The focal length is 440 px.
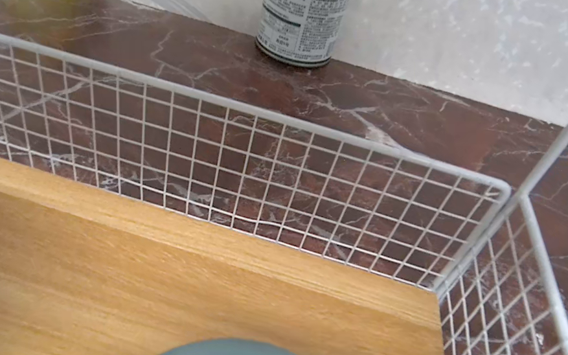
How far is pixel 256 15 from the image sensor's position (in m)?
0.456

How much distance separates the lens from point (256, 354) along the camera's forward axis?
10.3 centimetres

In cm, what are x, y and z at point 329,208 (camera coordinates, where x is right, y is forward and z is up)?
(2.8, 28.7, -2.0)

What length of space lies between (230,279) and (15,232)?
10.8cm

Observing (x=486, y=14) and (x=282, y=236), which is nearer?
(x=282, y=236)

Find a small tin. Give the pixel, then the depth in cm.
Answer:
[305,15], 37.9 cm

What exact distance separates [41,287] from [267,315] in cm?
10.5

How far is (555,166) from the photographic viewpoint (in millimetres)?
389

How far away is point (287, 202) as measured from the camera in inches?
11.05

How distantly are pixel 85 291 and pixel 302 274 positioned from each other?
0.353 ft

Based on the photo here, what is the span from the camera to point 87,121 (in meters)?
0.286

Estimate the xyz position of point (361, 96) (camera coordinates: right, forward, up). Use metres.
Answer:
(0.065, 0.397, 0.065)

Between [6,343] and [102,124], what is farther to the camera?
[102,124]

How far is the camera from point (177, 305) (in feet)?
0.646

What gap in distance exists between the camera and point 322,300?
0.221 m

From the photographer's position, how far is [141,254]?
211 mm

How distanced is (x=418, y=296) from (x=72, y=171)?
0.209 meters

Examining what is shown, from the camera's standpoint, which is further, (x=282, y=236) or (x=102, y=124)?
(x=102, y=124)
